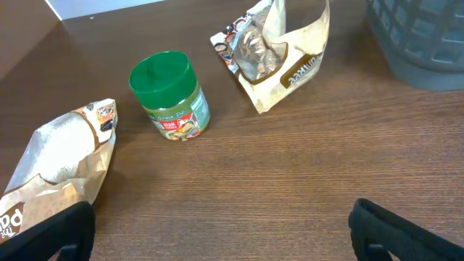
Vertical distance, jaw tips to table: 12 cm
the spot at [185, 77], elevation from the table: 8 cm
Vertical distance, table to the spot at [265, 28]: 5 cm
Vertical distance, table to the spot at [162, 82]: 8 cm
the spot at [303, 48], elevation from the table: 4 cm
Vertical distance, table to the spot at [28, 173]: 4 cm
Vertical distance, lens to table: 22 cm
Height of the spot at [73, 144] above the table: 3 cm
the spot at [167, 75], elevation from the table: 8 cm
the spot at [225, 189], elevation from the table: 0 cm
